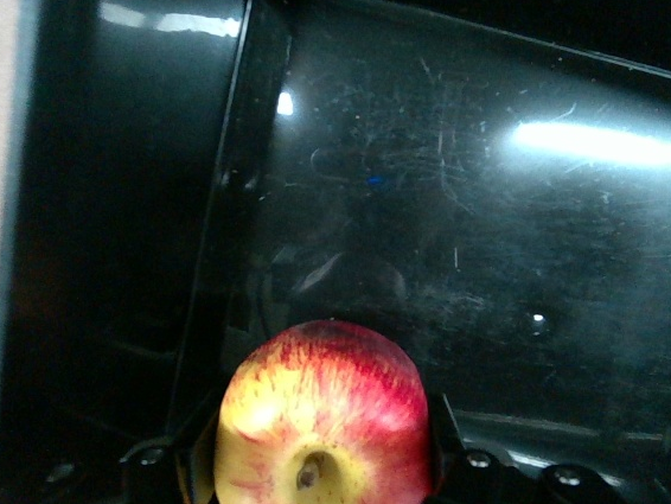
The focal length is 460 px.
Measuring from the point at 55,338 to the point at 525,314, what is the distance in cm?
16.9

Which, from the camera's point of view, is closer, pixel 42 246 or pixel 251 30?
pixel 42 246

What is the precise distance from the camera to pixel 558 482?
0.331 feet

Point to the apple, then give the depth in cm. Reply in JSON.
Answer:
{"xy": [323, 429], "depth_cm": 12.4}

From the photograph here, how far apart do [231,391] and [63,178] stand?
7.3cm

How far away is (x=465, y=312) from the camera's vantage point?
194 millimetres

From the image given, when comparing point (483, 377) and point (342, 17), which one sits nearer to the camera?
point (342, 17)

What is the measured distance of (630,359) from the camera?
0.623 feet

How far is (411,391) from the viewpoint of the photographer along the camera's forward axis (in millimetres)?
135

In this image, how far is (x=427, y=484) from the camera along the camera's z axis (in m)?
0.127

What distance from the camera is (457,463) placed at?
0.112 m

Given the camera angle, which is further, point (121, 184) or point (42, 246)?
point (121, 184)

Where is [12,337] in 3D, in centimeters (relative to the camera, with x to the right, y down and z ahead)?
(-7.4, 2.0, 10.8)

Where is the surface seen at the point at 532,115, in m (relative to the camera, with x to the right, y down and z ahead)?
(0.077, -0.053, 0.176)

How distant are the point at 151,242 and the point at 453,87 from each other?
0.412 ft

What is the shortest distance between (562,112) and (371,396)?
13.2 cm

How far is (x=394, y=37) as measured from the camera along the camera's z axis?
17.6 centimetres

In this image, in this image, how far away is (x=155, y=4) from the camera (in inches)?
4.73
